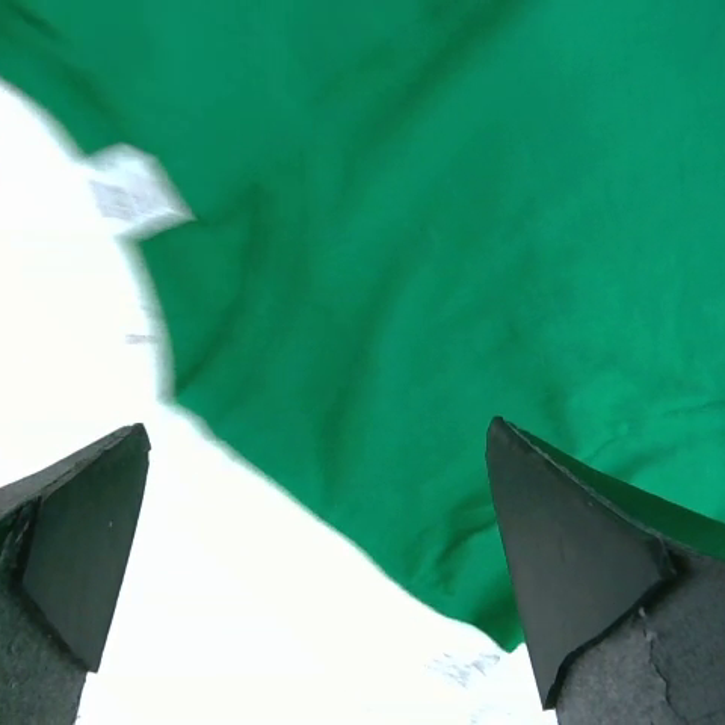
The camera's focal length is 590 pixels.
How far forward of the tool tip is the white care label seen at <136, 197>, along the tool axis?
5.1 in.

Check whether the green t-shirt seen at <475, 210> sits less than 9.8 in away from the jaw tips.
Yep.

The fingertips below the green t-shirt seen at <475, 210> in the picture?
Yep.

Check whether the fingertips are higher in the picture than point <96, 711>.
Yep.

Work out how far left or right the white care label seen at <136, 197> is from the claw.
Left: 2.9 in.

